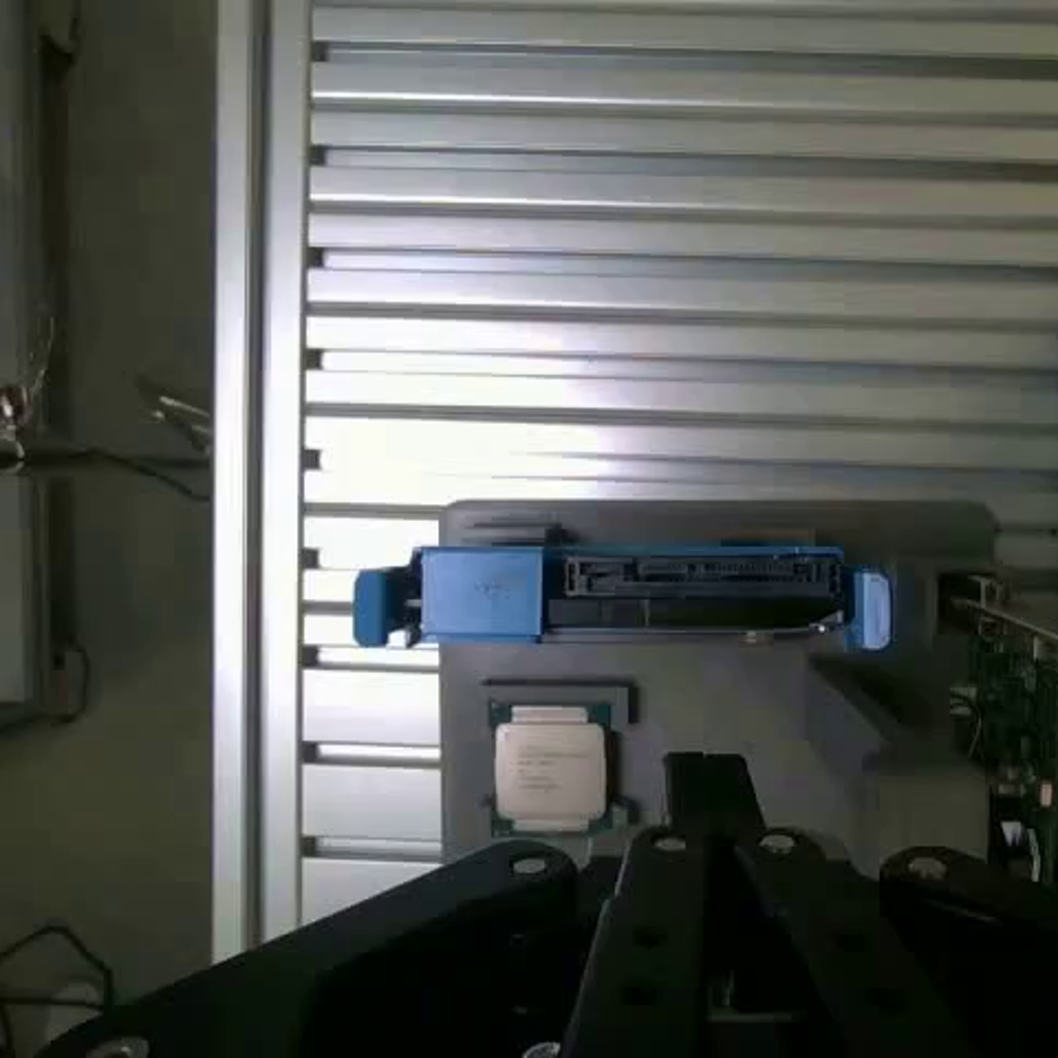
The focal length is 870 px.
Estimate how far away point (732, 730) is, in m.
0.34
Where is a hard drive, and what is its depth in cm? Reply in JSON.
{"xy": [633, 596], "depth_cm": 19.2}
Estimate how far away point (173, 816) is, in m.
1.20
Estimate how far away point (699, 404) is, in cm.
34.5
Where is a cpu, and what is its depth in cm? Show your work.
Location: (547, 772)
Edge pixels: (494, 770), (607, 770)
Apparent size = 607 - 494 = 113 px
Actual size ≈ 4.3 cm
Distance = focal length · actual size / apparent size = 870 · 4.3 / 113 = 33.1 cm
